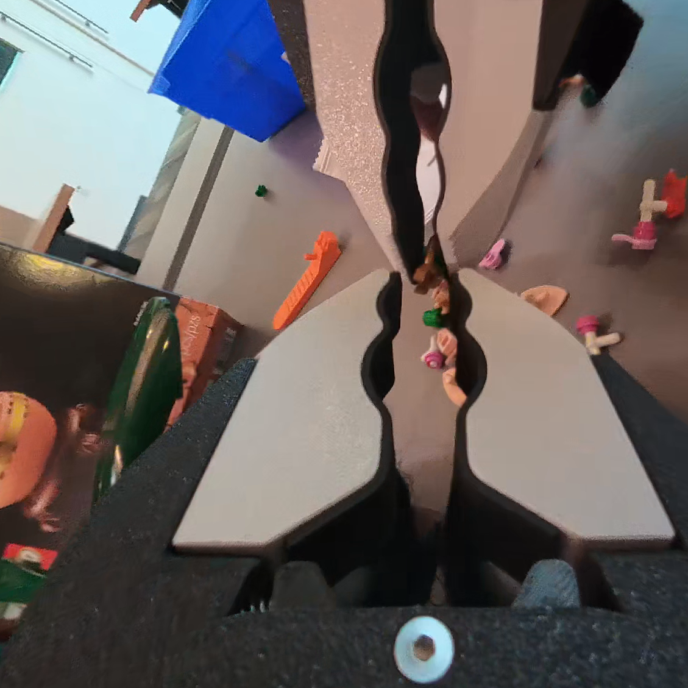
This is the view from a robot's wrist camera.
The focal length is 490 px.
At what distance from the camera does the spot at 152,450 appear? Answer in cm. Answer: 8.4 cm.
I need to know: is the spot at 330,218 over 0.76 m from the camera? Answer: No.
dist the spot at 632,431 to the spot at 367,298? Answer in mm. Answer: 62 mm.
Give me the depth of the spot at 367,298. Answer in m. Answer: 0.113 m.
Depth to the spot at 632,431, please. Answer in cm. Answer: 7.3 cm.
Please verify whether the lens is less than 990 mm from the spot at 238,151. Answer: Yes.
